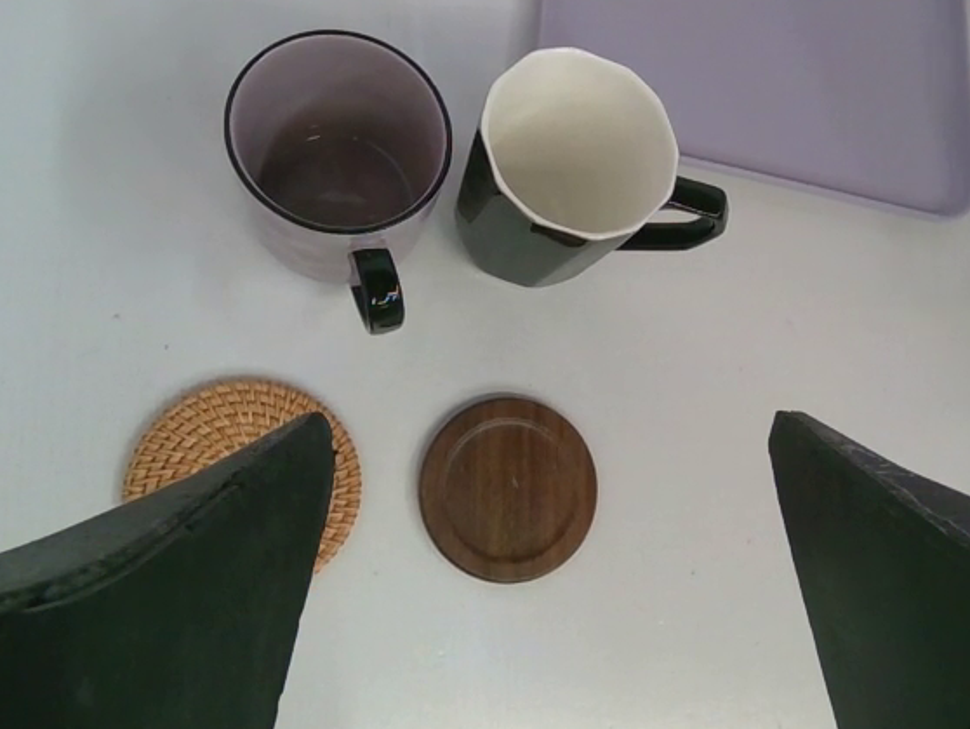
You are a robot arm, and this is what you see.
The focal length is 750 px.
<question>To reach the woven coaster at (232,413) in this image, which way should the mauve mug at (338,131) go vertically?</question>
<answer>down</answer>
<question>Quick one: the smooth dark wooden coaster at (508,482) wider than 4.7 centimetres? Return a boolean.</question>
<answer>true</answer>
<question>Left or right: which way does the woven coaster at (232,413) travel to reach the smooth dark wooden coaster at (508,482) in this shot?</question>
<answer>right</answer>
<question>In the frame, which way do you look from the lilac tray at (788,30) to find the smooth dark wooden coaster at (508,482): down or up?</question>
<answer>down</answer>
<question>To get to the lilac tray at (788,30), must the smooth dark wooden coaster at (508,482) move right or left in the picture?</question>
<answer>right</answer>
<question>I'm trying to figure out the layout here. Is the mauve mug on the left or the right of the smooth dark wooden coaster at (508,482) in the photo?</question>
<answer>left</answer>
